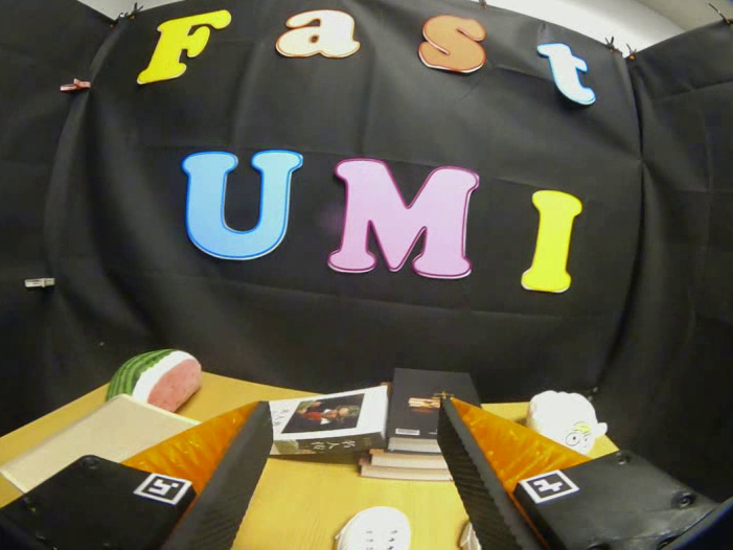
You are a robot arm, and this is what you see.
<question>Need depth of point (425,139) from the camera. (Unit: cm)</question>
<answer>84.2 centimeters.</answer>
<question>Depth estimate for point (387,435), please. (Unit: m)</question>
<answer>0.466 meters.</answer>
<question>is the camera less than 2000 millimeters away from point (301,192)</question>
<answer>Yep.</answer>
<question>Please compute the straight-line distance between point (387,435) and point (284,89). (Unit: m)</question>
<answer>0.981 meters.</answer>
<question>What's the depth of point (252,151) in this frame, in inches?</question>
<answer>33.2 inches.</answer>
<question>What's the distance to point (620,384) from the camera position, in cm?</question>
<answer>87.4 centimeters.</answer>
